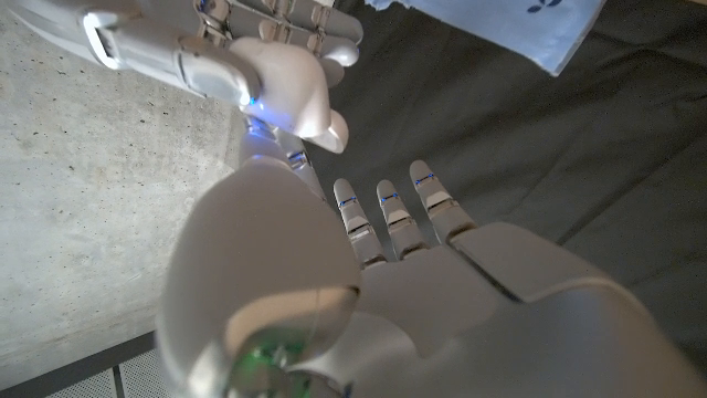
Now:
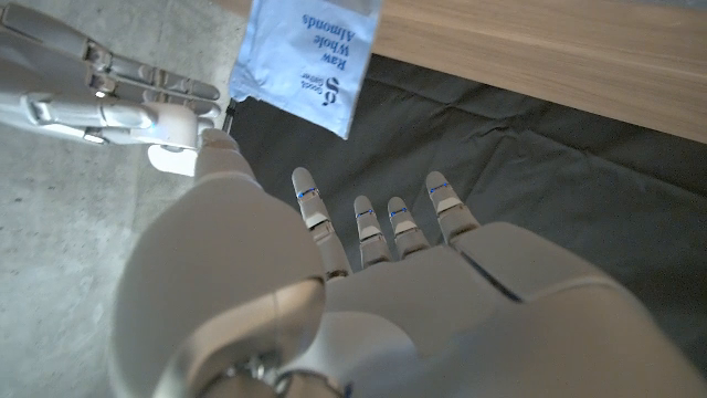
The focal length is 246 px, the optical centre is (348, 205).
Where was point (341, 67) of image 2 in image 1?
out of view
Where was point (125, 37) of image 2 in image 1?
out of view
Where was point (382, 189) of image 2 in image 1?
[494, 158]
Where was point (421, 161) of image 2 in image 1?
[565, 129]
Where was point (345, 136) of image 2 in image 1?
[555, 70]
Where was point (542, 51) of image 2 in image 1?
out of view
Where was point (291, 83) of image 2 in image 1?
out of view
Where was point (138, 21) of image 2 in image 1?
out of view
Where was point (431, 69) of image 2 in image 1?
out of view
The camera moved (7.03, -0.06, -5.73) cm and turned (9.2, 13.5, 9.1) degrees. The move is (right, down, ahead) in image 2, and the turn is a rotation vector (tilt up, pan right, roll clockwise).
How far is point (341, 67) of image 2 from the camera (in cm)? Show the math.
In image 1: out of view, so can't triangulate
Depth by eye ≈ 20.6 cm
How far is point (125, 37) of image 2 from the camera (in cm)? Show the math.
In image 1: out of view, so can't triangulate
Depth by eye ≈ 59.9 cm
